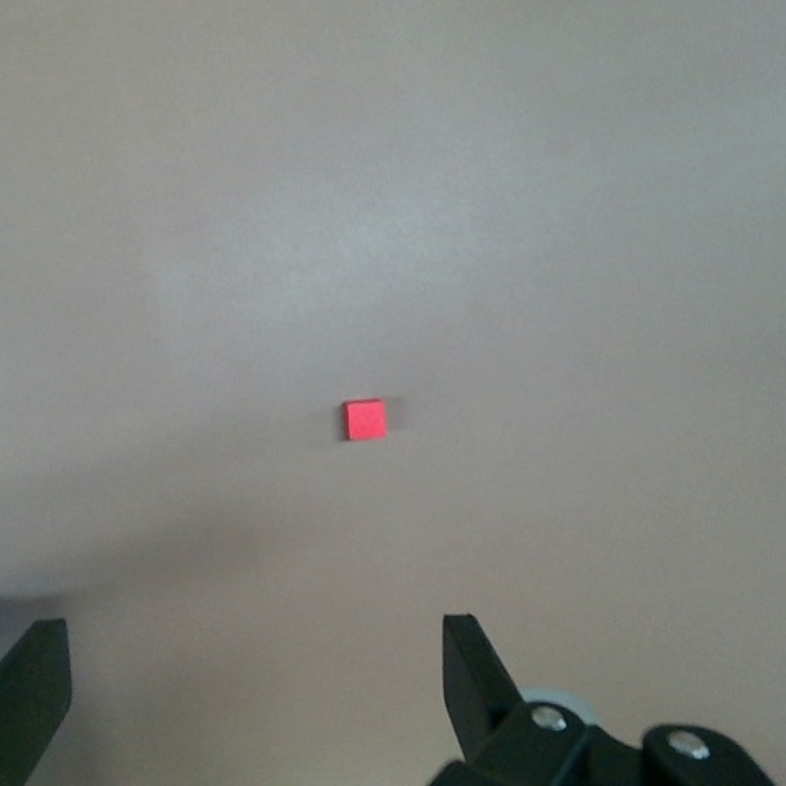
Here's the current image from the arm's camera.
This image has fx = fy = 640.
the red cube width ... 4cm
distance from camera to the red cube ... 63cm
